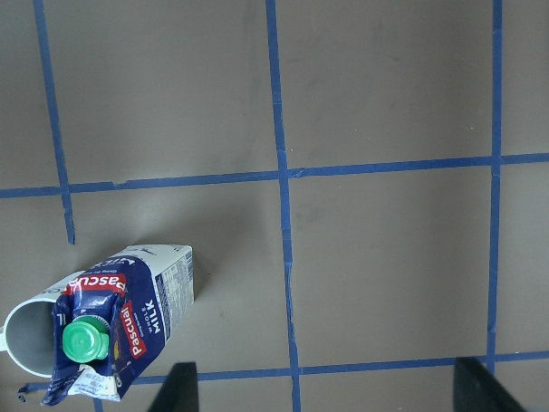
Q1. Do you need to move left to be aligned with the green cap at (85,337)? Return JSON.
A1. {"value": true}

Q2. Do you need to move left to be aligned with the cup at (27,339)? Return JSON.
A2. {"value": true}

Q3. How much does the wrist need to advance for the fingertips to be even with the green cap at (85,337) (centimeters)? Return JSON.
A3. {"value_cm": 13.1}

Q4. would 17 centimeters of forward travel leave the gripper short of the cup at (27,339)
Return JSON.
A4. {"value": true}

